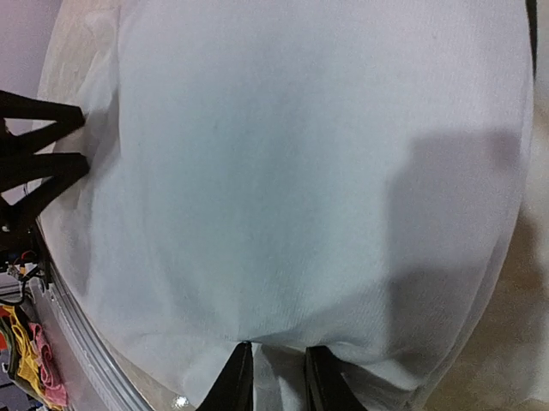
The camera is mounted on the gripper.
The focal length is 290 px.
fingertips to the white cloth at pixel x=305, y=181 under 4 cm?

No.

